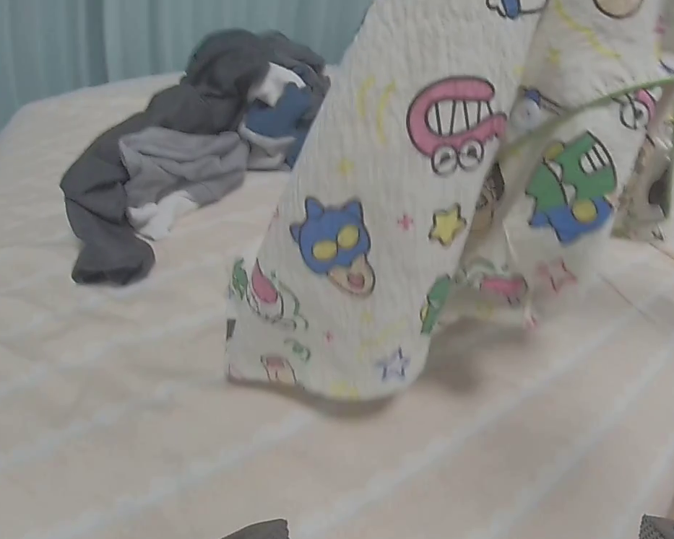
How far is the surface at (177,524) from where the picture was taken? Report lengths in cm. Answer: approximately 22.5 cm
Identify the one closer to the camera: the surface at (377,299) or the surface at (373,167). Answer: the surface at (373,167)
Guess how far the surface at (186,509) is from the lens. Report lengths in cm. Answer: approximately 23.4 cm
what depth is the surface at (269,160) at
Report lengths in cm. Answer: approximately 60.3 cm
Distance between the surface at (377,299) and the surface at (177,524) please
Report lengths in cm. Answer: approximately 20.8 cm
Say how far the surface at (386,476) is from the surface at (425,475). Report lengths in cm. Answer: approximately 3.0 cm
